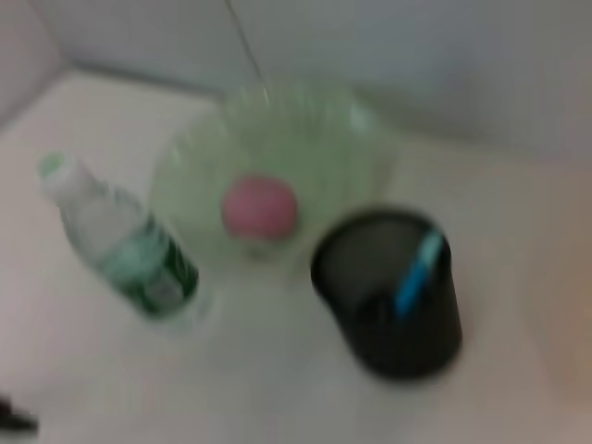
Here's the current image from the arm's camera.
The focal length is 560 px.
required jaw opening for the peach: 63 millimeters.
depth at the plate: 507 millimeters.
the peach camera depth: 458 millimeters.
